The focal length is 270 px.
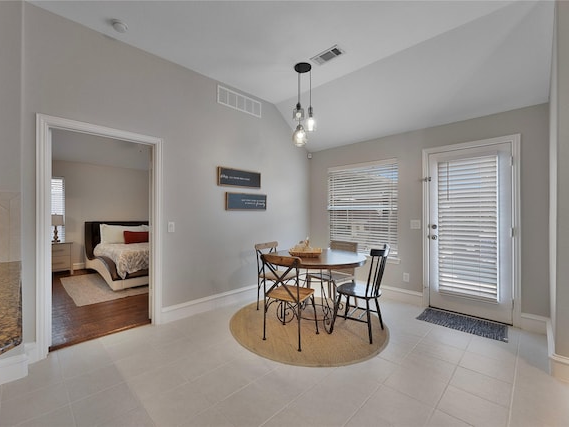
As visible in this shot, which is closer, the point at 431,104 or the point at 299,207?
the point at 431,104

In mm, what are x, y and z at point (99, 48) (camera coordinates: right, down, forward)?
(-1800, -1602, 2583)

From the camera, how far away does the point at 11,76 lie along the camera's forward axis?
2.07 meters

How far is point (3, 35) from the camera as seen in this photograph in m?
2.03

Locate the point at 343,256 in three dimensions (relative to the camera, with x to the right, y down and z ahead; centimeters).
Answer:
(65, 48, 309)

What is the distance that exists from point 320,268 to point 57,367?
2.33 metres

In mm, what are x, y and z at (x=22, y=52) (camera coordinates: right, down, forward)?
(-2145, -1316, 2147)

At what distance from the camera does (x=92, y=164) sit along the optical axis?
574 cm

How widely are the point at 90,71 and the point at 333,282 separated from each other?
3.31m

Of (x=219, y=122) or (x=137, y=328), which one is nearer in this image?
(x=137, y=328)

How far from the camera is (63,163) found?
211 inches

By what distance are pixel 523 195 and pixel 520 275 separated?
0.88 meters

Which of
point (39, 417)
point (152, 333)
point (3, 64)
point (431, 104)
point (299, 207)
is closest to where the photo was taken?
point (39, 417)

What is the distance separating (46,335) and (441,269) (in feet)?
14.2

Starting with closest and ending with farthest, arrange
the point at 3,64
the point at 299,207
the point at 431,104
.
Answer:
the point at 3,64 < the point at 431,104 < the point at 299,207

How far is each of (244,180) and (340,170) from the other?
1745 millimetres

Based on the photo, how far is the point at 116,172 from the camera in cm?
608

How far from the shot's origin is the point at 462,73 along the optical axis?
9.89 feet

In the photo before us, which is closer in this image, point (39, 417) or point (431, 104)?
point (39, 417)

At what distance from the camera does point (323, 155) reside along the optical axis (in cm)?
492

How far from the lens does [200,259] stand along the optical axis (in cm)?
339

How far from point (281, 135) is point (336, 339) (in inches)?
122

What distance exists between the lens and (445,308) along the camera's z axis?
361 cm
